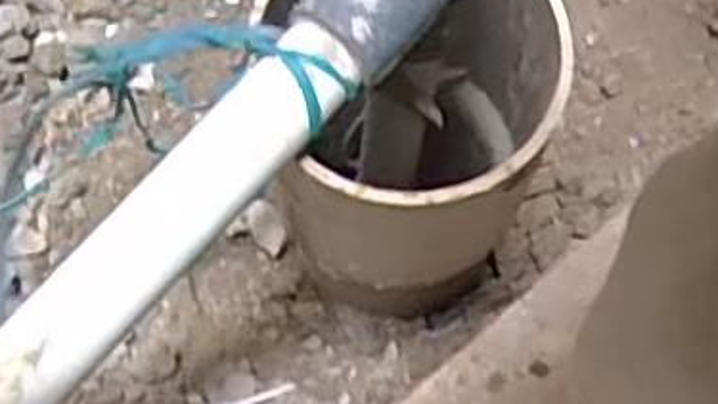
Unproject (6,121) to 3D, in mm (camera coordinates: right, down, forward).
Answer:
(-191, -43, 597)

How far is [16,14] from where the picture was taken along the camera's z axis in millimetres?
621

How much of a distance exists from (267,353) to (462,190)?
9.83 inches

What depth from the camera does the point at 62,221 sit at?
1.936 ft

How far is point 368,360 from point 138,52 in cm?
25.7

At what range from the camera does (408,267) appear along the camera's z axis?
1.694 ft

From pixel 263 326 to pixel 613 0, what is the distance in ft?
0.92

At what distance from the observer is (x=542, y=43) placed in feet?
1.51

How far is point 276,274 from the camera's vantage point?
0.65 m

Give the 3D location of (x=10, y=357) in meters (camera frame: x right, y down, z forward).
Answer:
(-0.110, 0.049, 0.351)

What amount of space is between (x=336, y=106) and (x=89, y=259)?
0.329ft

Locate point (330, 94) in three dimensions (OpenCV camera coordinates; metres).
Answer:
(-0.010, -0.038, 0.391)

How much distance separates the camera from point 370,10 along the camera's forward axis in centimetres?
38.9

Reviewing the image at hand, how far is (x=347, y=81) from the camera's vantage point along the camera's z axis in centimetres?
39.2

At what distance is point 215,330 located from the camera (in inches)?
24.16

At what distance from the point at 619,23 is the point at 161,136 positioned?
0.912ft

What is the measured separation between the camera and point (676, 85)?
651 mm
